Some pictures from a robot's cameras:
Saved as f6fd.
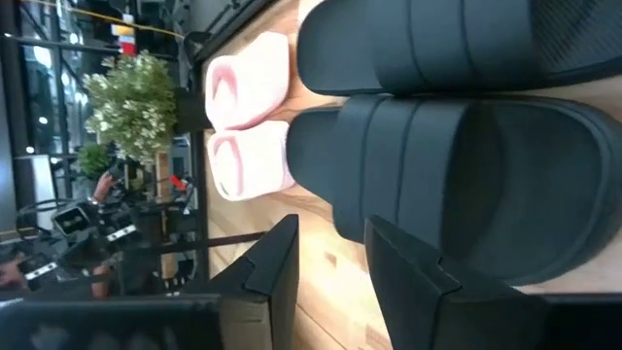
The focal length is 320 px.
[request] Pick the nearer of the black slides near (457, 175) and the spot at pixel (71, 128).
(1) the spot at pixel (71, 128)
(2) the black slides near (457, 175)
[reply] 2
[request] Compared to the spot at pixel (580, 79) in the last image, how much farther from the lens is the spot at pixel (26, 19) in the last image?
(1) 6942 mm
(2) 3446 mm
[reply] 2
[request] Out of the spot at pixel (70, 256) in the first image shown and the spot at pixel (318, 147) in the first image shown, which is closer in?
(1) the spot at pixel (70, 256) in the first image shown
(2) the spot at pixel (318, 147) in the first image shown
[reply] 2
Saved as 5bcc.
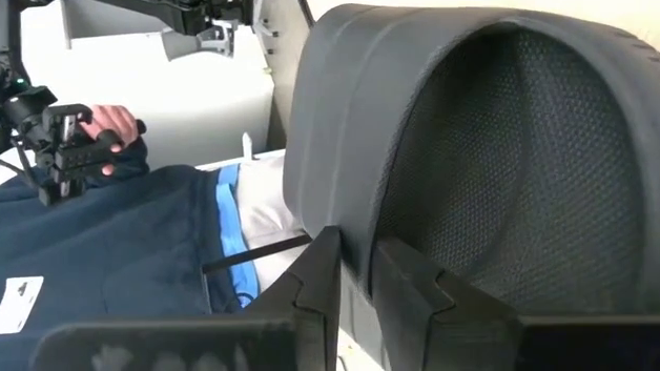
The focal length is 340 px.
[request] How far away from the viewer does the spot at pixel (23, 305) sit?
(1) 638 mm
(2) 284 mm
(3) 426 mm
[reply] 1
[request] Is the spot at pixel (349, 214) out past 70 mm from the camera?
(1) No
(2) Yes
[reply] 2
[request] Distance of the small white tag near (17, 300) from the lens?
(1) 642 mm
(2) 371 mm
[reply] 1
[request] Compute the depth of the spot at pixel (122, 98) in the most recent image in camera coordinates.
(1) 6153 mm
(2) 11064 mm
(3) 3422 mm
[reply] 3
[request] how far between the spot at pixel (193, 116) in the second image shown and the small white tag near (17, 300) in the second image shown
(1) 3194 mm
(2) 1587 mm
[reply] 1
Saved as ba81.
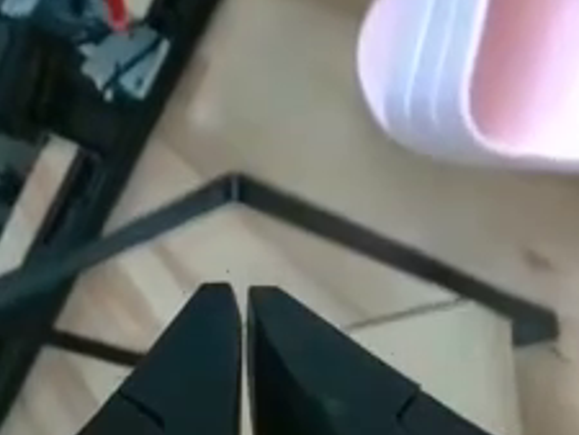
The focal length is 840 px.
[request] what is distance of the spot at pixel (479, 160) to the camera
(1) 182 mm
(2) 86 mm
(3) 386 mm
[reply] 3
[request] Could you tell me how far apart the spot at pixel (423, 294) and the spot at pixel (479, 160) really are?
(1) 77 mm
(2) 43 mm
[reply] 1
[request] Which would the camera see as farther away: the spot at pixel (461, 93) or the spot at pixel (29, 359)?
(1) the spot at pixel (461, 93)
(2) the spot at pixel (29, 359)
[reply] 2
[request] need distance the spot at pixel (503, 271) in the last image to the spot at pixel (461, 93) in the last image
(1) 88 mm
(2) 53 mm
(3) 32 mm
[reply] 1
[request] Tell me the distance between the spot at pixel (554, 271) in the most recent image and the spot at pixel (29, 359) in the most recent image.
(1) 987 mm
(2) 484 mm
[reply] 2
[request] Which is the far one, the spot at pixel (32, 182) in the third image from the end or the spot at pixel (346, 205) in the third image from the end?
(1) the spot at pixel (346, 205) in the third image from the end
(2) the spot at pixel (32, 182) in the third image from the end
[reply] 2
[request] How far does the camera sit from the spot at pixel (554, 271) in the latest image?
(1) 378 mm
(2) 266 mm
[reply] 1
